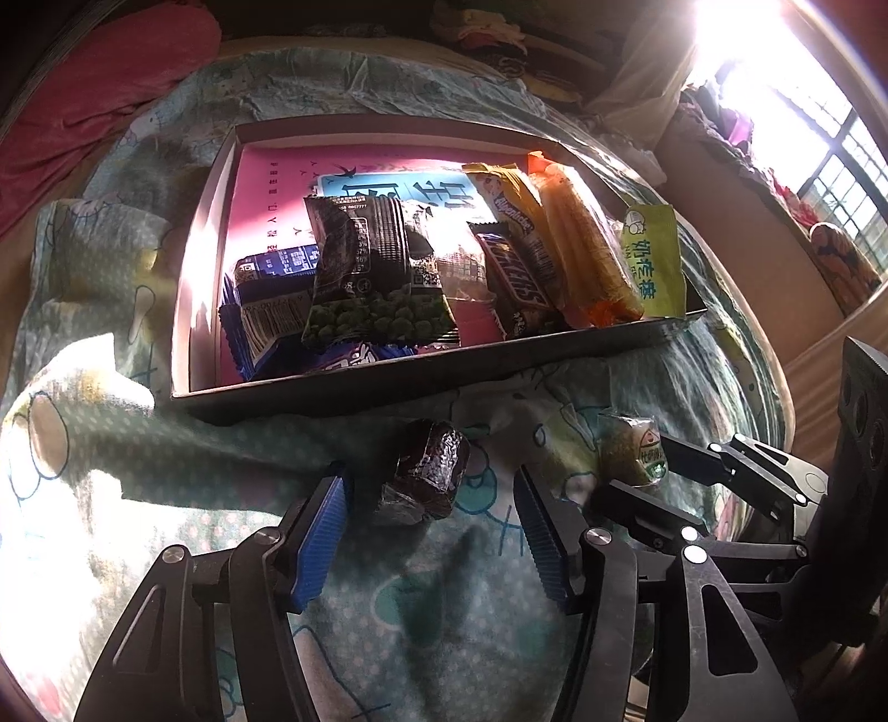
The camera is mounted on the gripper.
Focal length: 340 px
what is distance of the dark snack at <433, 460> to the camera
Measure in millimeters.
It's about 109 millimeters away.

How wide must the gripper open to fit around the dark snack at <433, 460> (millimeters)?
About 21 millimeters.

